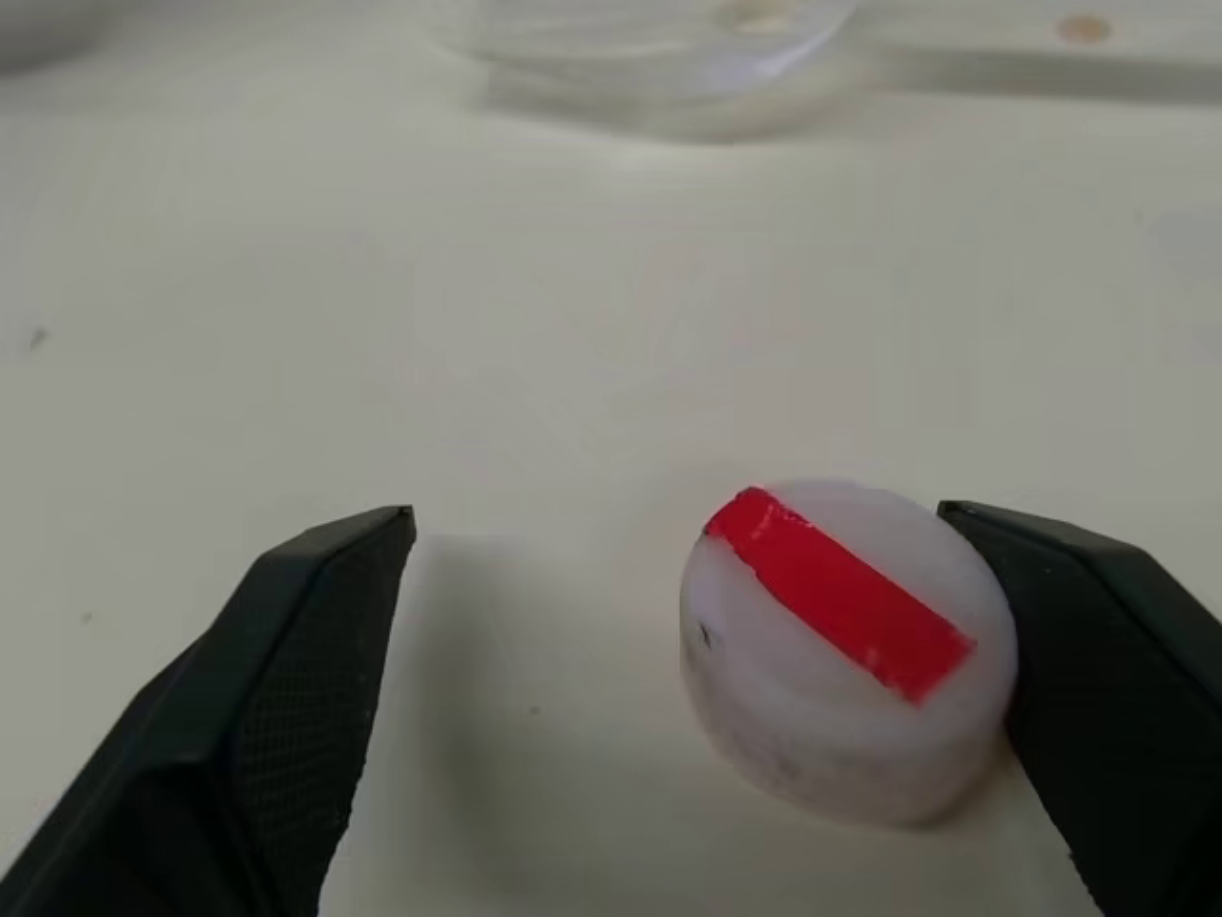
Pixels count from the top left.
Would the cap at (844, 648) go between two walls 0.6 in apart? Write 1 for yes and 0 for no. 0
